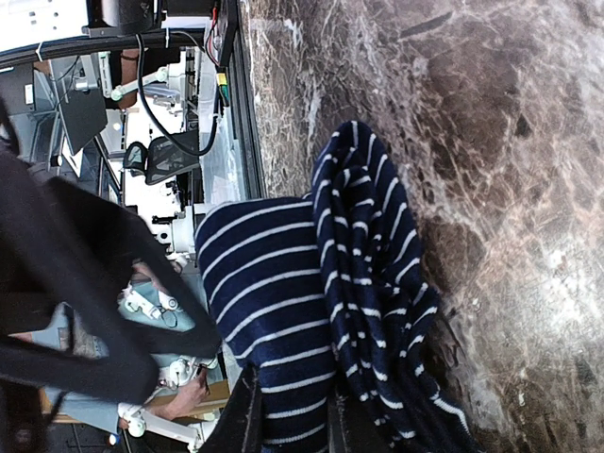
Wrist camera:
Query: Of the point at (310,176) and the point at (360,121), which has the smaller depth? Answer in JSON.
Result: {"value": "point at (360,121)"}
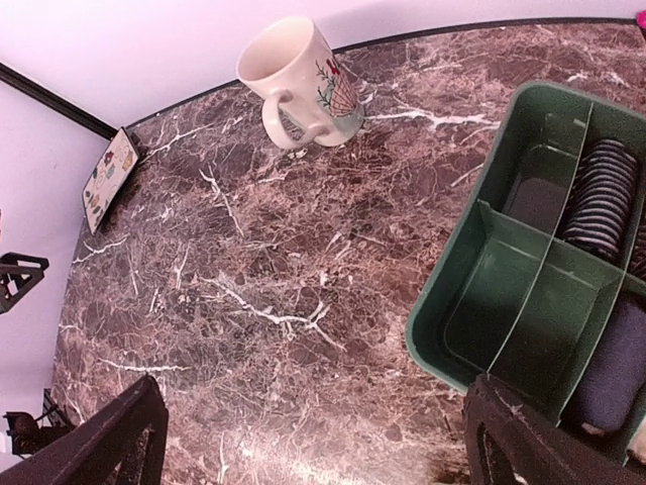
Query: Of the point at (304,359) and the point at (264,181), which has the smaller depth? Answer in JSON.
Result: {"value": "point at (304,359)"}
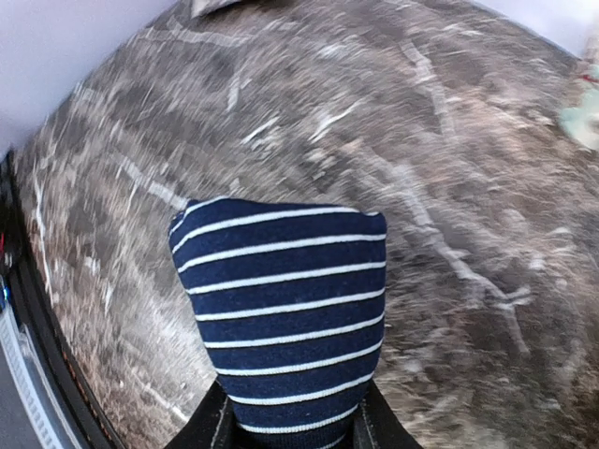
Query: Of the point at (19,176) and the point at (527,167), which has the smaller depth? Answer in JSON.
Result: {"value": "point at (527,167)"}
